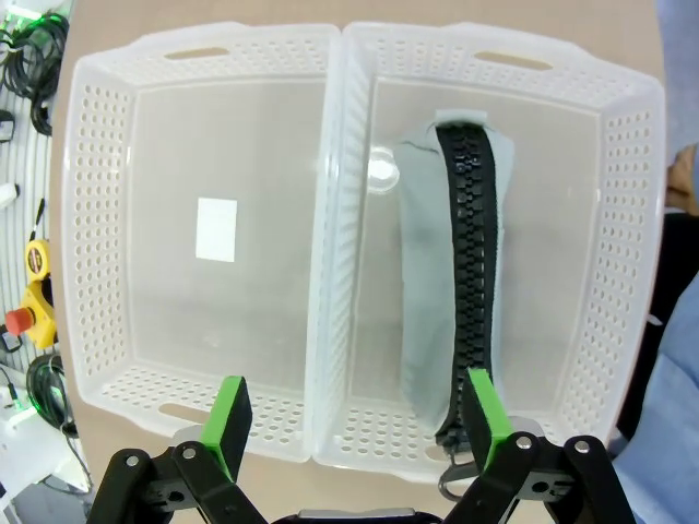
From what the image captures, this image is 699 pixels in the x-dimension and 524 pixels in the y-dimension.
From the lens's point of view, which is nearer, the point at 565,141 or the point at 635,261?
the point at 635,261

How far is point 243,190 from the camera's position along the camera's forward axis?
303 mm

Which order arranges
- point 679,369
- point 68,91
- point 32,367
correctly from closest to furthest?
1. point 679,369
2. point 68,91
3. point 32,367

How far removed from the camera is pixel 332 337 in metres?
0.26

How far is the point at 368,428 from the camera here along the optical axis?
0.29 meters

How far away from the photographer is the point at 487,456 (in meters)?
0.11

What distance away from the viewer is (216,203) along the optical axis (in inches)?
12.13

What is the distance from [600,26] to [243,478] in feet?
1.77

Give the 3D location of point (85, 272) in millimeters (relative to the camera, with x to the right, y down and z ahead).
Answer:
(-219, 2, 278)

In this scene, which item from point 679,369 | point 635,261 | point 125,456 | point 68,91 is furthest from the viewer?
point 68,91

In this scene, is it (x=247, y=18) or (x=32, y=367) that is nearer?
(x=247, y=18)

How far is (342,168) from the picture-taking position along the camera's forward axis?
23.3 cm

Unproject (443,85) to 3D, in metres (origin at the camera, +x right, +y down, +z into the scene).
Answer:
(0.070, -0.138, 0.271)

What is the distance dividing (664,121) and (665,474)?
1.083ft

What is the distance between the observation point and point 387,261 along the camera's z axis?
300 millimetres

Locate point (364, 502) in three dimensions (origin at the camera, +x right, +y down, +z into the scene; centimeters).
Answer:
(1.4, 22.9, 34.5)

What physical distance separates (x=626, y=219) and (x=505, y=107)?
0.401ft

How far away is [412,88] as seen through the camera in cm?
27.5

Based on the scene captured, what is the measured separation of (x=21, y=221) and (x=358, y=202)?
599 mm

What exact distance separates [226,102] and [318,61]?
0.287 ft

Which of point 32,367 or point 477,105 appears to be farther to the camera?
point 32,367

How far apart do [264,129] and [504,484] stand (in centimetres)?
28.4

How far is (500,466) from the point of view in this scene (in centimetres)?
9.2
